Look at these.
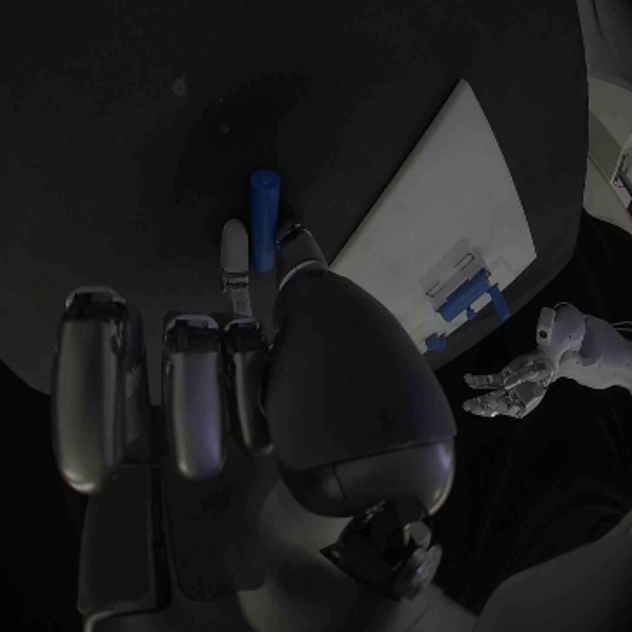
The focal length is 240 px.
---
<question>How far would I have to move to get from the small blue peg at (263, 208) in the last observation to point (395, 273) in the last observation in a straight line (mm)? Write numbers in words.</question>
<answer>one hundred twenty-six millimetres</answer>
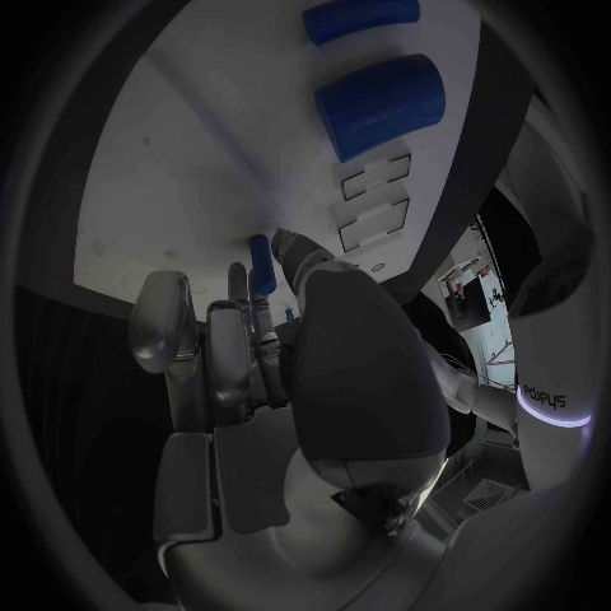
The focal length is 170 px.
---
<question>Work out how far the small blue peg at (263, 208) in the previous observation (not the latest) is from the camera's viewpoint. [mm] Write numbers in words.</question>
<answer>ninety-five millimetres</answer>
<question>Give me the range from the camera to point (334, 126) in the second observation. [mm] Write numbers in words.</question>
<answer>fifty-eight millimetres</answer>
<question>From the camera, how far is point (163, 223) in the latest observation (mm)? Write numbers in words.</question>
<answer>ninety-five millimetres</answer>
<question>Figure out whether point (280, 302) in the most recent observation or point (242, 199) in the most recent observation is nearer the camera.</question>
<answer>point (242, 199) in the most recent observation</answer>
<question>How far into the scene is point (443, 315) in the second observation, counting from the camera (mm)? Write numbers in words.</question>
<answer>one thousand two hundred nineteen millimetres</answer>
